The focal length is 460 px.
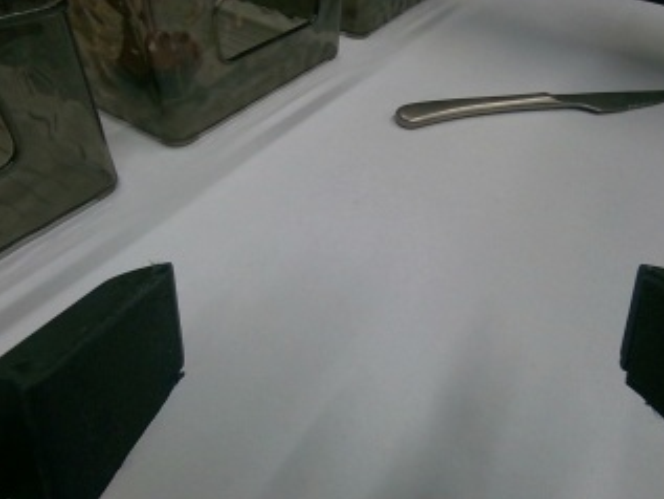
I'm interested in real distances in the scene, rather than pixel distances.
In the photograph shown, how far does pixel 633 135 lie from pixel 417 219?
0.17 m

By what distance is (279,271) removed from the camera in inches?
7.14

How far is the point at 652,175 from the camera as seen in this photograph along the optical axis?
243 millimetres

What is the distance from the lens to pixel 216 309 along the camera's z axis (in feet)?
0.55

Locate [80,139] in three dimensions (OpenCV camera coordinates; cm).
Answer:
(-9.7, -4.3, 18.3)

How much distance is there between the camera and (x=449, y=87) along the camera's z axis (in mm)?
296

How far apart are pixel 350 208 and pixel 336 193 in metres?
0.01

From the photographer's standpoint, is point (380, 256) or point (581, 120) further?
point (581, 120)

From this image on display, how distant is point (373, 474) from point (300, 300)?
0.07 m

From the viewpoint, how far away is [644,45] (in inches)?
14.53

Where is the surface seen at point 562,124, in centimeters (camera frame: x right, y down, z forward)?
(14.3, -7.7, 27.2)

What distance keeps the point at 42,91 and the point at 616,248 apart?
9.49 inches

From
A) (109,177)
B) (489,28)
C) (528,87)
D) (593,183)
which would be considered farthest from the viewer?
(489,28)

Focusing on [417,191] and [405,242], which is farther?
[417,191]

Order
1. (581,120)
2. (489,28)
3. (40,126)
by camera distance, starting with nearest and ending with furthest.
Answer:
(40,126), (581,120), (489,28)

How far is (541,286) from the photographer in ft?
0.60

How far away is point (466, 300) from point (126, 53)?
18.0 cm

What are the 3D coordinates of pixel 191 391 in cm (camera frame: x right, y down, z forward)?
(-4.4, 4.5, 14.6)

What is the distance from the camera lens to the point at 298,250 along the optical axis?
7.46 inches

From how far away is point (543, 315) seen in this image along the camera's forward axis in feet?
0.57

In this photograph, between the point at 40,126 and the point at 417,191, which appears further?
the point at 417,191

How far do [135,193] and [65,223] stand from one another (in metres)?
0.03

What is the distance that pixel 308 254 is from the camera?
18.9 centimetres
